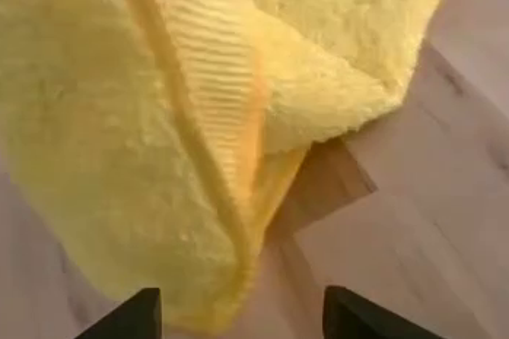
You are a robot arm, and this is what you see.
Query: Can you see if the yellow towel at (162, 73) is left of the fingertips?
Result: yes
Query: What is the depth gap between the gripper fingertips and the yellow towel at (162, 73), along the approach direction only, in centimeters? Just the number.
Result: 1.4
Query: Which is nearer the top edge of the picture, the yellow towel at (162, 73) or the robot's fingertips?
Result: the yellow towel at (162, 73)
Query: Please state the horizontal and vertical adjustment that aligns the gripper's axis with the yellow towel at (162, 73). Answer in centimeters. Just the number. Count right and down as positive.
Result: -2.0, -5.1
